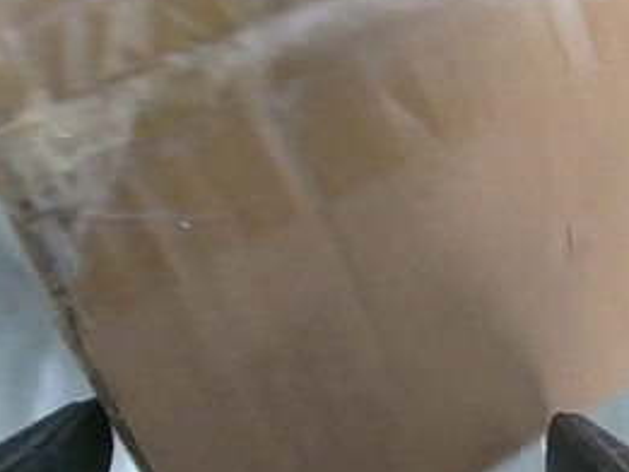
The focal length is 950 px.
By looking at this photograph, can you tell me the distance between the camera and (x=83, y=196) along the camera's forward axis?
0.428ft

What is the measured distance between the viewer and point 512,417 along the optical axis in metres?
0.15

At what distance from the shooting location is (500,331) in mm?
148

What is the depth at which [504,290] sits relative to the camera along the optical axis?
0.15m

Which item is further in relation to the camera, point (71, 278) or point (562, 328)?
point (562, 328)

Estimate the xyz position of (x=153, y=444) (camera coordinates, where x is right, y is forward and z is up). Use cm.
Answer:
(-2.3, 13.4, -3.0)

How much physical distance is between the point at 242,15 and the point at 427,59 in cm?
2.8

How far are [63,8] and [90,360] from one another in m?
0.05

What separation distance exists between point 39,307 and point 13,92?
0.360ft

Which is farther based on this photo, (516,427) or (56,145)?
(516,427)

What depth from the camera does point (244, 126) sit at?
0.444ft

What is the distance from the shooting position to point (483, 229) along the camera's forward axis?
146 mm

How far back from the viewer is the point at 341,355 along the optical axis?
141mm

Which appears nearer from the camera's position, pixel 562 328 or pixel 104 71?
pixel 104 71

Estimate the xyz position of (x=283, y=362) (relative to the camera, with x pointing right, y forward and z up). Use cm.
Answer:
(-0.5, 13.8, -1.9)

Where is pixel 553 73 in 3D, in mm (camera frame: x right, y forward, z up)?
(38, 149, 25)

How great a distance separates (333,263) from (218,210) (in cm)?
1.9

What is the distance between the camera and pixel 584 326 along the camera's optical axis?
15.3 centimetres

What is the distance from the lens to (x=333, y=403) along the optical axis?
0.462 ft

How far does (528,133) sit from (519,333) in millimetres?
32
